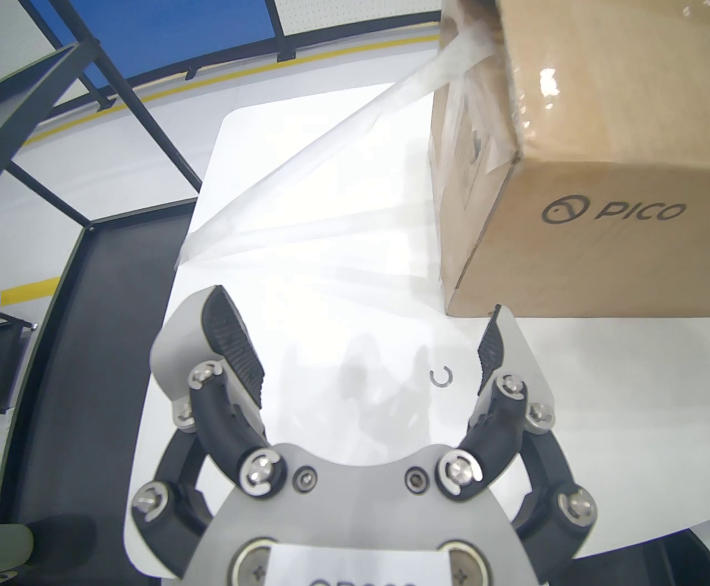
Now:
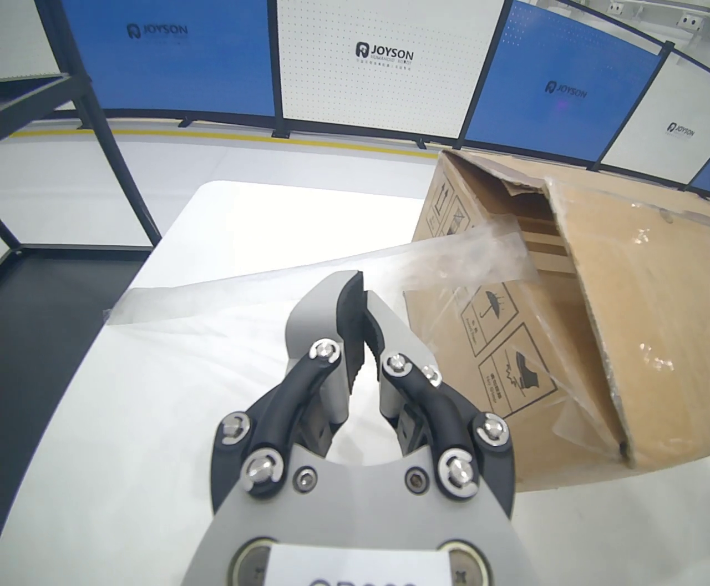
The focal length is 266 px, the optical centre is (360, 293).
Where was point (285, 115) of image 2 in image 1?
[285, 32]
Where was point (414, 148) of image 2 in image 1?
[440, 32]
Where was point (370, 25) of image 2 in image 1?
out of view
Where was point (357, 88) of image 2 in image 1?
out of view
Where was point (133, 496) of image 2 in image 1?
hidden
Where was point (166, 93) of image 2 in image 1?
[165, 46]
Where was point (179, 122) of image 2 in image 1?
[185, 74]
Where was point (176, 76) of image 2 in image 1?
[169, 24]
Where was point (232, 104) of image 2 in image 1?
[230, 37]
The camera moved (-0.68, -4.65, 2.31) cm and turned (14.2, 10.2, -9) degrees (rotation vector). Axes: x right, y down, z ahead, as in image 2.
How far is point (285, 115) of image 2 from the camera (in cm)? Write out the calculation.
Match in image 1: (285, 32)
Lens distortion: too large to triangulate
Depth: about 197.1 cm
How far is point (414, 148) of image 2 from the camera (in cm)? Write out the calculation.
Match in image 1: (440, 32)
Lens distortion: too large to triangulate
Depth: about 219.8 cm
